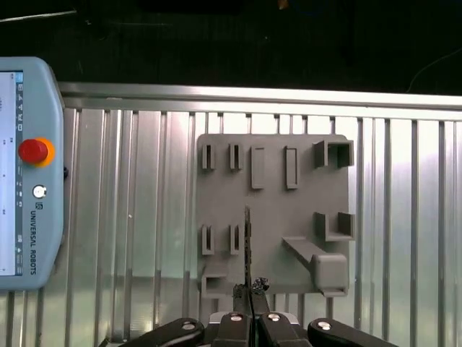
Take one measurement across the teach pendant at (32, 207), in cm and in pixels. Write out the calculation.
Real span ≈ 29.3 cm
Edge pixels: (32, 57), (32, 289)
Apparent span = 289 − 57 = 232 px
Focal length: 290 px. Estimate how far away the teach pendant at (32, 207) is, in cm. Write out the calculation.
Depth = focal length × real span ÷ apparent span = 290 × 29.3 ÷ 232 = 36.6 cm
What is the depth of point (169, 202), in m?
0.39
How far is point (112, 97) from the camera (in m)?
0.41
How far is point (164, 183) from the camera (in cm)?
39.5
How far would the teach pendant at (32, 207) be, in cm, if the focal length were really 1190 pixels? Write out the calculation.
Depth = focal length × real span ÷ apparent span = 1190 × 29.3 ÷ 232 = 150.3 cm
